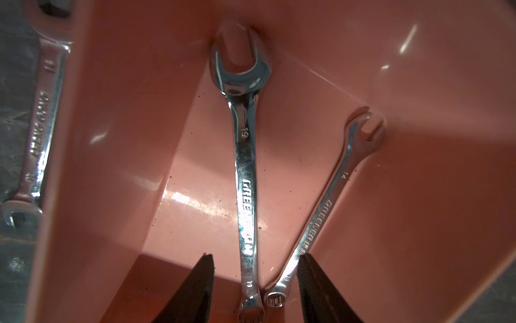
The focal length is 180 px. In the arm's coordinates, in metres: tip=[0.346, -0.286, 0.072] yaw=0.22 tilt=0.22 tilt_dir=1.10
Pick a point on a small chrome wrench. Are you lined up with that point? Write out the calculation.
Small chrome wrench: pixel (361, 146)
Spot straight below the gripper: (247, 209)
Offset right in the picture ≈ 0.087 m
Offset up in the picture ≈ 0.044 m
Picture right, in the arm's axes = (cos(yaw), sin(yaw)) = (cos(0.22), sin(0.22)) = (0.976, 0.218)
Picture up, in the arm's axes = (-sin(yaw), cos(yaw)) = (-0.218, 0.976)
Move = offset right × picture right + offset up × picture up = 0.087 × (0.976, 0.218) + 0.044 × (-0.218, 0.976) = (0.075, 0.062) m
Goal = tip + move = (0.346, -0.286) + (0.075, 0.062) = (0.421, -0.224) m
Length of the move = √(0.075² + 0.062²) = 0.097 m
Lined up (within 0.02 m)? 0.097 ≥ 0.02, so no
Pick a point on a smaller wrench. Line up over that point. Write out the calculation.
Smaller wrench: pixel (52, 28)
Spot straight below the gripper: (247, 209)
Offset right in the picture ≈ -0.101 m
Offset up in the picture ≈ 0.111 m
Picture right, in the arm's axes = (cos(yaw), sin(yaw)) = (cos(0.22), sin(0.22)) = (0.976, 0.218)
Picture up, in the arm's axes = (-sin(yaw), cos(yaw)) = (-0.218, 0.976)
Move = offset right × picture right + offset up × picture up = -0.101 × (0.976, 0.218) + 0.111 × (-0.218, 0.976) = (-0.123, 0.086) m
Goal = tip + move = (0.346, -0.286) + (-0.123, 0.086) = (0.223, -0.200) m
Length of the move = √((-0.123)² + 0.086²) = 0.150 m
Lined up to begin with (within 0.02 m)? 0.150 ≥ 0.02, so no
